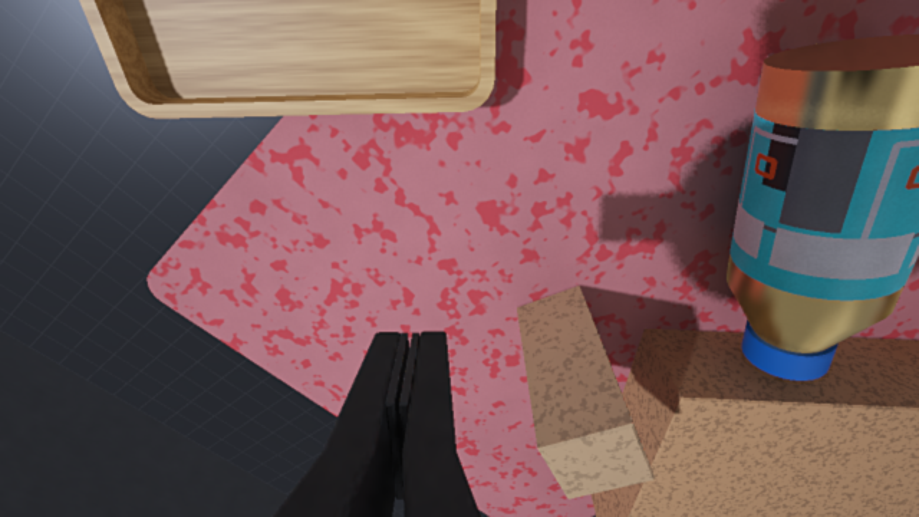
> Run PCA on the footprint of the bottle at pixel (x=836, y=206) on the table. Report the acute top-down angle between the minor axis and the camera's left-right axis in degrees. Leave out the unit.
13
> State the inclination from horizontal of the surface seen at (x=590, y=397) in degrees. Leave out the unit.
90
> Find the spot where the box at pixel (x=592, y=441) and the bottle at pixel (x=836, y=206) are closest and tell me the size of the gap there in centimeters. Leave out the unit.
5.4
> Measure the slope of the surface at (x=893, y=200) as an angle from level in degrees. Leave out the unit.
7
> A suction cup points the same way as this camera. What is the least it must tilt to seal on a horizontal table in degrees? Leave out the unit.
31
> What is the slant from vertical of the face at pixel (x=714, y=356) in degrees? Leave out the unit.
0
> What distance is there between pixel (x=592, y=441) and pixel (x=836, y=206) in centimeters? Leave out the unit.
10.0
